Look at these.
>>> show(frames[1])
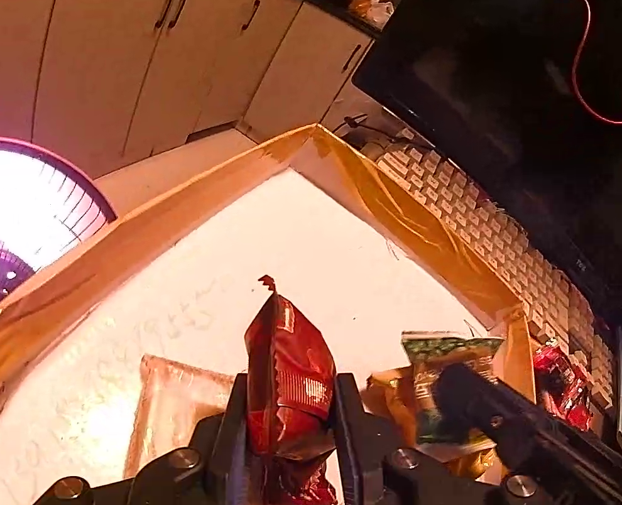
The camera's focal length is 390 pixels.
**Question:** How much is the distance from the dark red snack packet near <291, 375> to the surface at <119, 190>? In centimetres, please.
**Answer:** It comes to 125.4 cm.

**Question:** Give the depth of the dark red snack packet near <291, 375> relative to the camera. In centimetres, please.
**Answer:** 9.7 cm.

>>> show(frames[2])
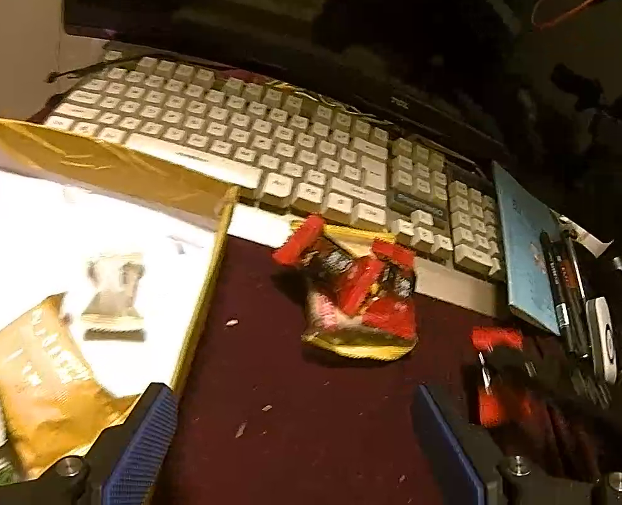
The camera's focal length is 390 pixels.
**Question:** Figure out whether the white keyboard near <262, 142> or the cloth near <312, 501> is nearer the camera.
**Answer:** The cloth, it seems.

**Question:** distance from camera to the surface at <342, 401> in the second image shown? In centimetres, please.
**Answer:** 20.7 cm.

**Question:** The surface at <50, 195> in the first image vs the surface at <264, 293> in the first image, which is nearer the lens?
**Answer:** The surface at <264, 293> in the first image.

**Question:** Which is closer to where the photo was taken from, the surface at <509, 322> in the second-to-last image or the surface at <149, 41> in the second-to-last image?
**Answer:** I'd say the surface at <509, 322> in the second-to-last image.

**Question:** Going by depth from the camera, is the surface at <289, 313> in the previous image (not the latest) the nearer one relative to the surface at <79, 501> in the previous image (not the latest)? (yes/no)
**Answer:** no

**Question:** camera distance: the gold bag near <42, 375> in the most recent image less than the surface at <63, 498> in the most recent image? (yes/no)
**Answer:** no

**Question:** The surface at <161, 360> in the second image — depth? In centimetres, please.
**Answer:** The surface at <161, 360> in the second image sits about 18.5 cm away.

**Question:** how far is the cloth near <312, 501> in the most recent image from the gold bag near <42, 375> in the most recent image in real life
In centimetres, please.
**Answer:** My estimate is 14.0 cm.

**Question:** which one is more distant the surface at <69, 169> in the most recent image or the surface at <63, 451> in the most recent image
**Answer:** The surface at <69, 169> in the most recent image, by depth.

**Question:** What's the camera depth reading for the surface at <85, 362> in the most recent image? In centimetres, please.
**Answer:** Looks like 14.2 cm.

